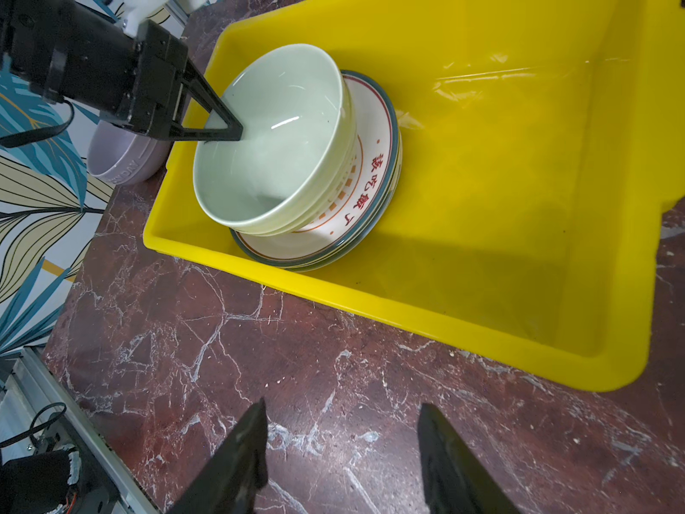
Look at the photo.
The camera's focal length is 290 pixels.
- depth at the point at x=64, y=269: 58 cm
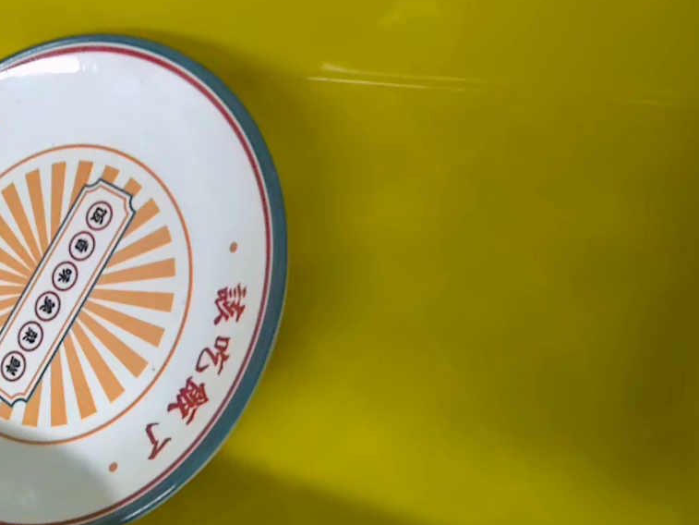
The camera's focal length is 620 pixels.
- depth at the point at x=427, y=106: 28 cm
